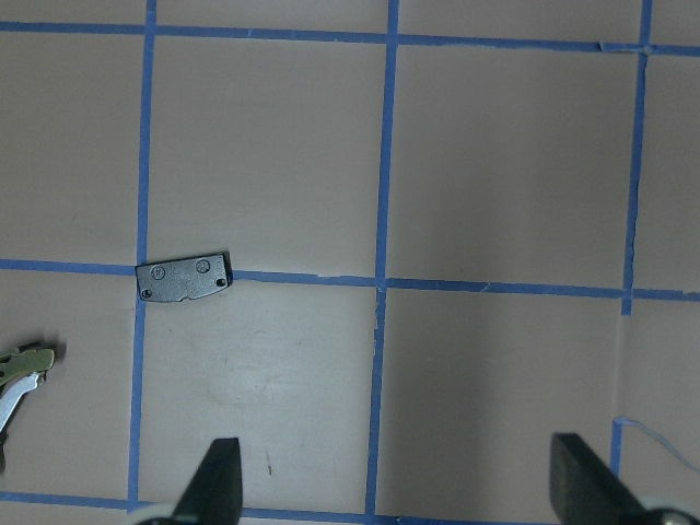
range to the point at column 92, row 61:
503 mm
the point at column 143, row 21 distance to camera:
501 mm
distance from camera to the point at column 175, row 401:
512 mm
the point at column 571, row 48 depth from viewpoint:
493 mm
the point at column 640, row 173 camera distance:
495 mm
